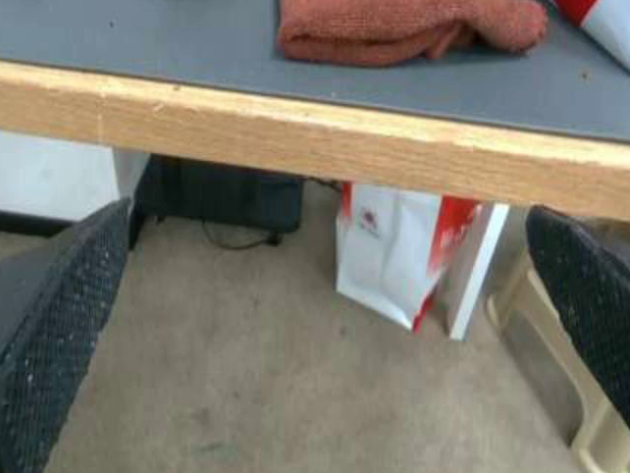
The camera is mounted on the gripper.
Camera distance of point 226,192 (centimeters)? 121.9 centimeters, roughly.
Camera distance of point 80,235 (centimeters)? 9.8 centimeters, roughly.
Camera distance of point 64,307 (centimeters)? 8.8 centimeters, roughly.
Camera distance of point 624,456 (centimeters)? 90.3 centimeters, roughly.
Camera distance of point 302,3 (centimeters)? 22.2 centimeters, roughly.
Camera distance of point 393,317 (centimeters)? 104.9 centimeters, roughly.
